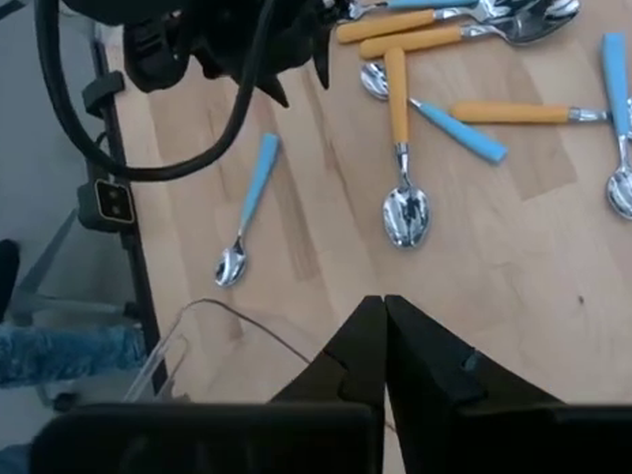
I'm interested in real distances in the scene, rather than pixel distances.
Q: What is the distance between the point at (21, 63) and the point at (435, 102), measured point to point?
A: approximately 206.1 centimeters
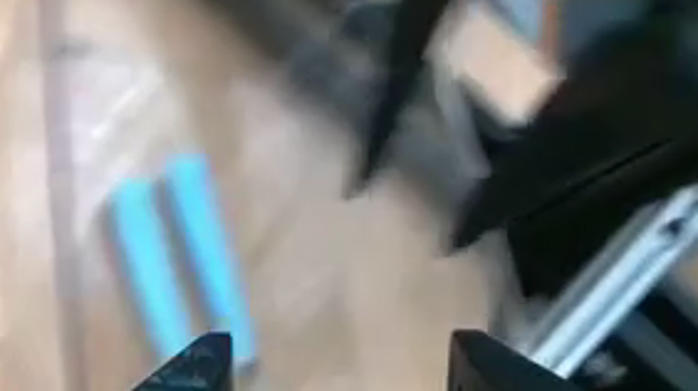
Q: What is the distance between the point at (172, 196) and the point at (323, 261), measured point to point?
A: approximately 8.0 centimeters
